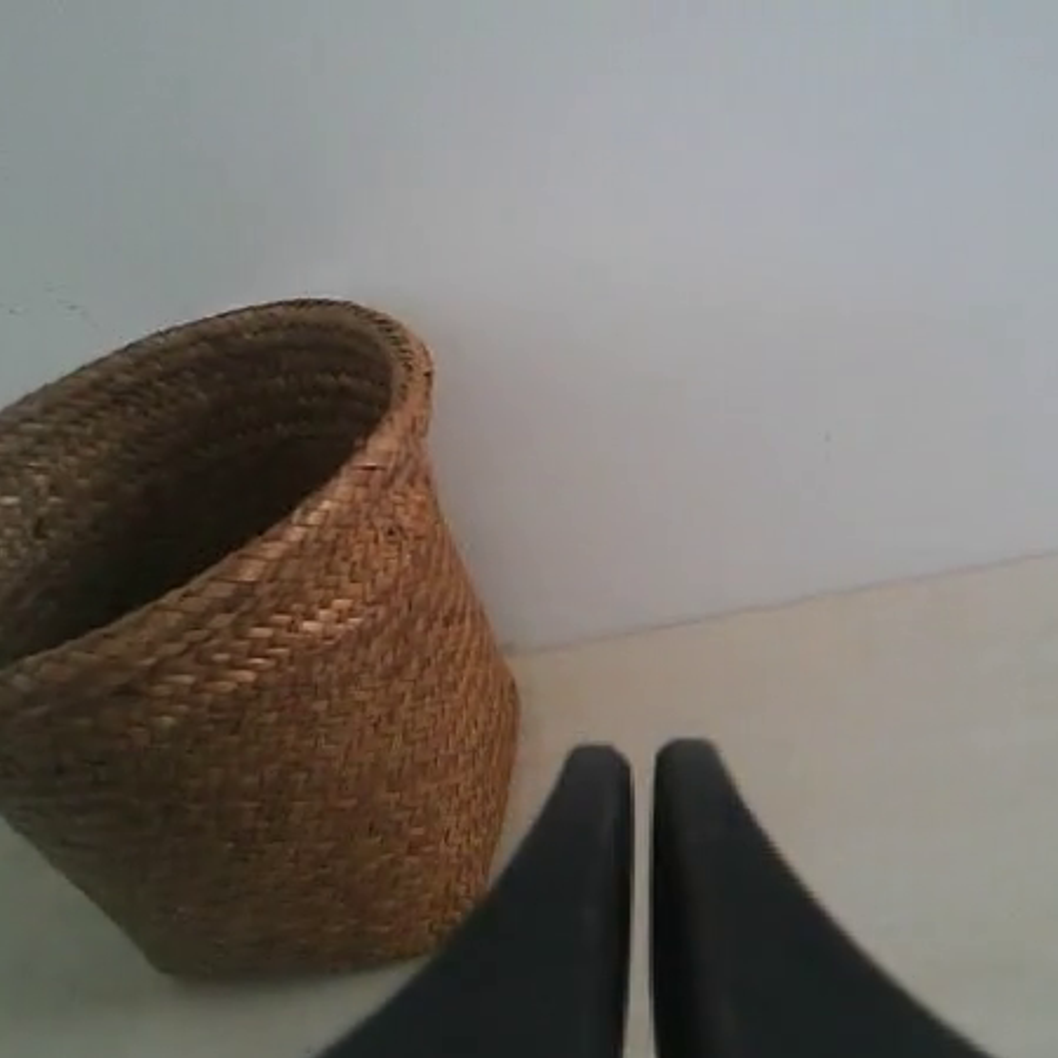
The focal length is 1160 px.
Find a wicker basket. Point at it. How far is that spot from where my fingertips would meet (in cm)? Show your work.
Where the fingertips would meet: pixel (640, 825), depth ≈ 12.0 cm
Wicker basket: pixel (196, 645), depth ≈ 37.8 cm
Forward = object depth - fingertip depth = 37.8 - 12.0 = 25.8 cm
Right of the fingertips ≈ -14.5 cm
Down from the fingertips ≈ 1.0 cm
Total distance = √(forward² + right² + down²) = √(25.8² + (-14.5)² + 1.0²) = 29.6 cm
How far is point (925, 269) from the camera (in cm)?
52.8
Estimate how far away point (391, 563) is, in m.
0.443
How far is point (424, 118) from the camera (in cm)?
50.4
